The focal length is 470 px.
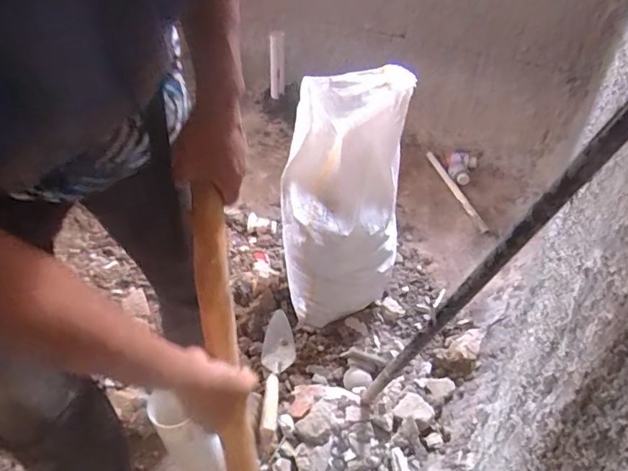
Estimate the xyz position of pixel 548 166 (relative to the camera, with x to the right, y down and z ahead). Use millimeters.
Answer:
(769, -226, 1552)

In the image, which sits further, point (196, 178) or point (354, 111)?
point (354, 111)

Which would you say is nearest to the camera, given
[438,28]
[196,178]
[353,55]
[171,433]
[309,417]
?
[196,178]

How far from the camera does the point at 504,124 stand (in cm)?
160.5

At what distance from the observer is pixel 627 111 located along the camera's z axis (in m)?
0.40

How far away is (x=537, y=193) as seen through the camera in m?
1.53

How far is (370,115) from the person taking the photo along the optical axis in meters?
1.02

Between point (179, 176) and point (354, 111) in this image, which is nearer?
point (179, 176)

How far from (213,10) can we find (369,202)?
0.63 m

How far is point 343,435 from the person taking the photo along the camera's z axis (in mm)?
973

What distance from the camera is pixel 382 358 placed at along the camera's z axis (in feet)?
3.60

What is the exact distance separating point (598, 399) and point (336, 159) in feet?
2.53

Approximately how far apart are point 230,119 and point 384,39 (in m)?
1.30

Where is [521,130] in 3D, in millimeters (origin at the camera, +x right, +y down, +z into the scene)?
(695, -352, 1589)

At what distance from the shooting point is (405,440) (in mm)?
993

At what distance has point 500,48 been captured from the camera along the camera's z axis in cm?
147.9

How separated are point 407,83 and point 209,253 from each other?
0.63 meters

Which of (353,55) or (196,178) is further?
(353,55)

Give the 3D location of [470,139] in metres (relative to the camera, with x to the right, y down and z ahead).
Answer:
(0.550, -0.338, 1.663)

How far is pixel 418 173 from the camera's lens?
66.04 inches

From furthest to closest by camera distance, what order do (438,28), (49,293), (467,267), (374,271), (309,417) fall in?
(438,28) → (467,267) → (374,271) → (309,417) → (49,293)

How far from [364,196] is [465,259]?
509mm

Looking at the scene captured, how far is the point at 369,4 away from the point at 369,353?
114.9cm
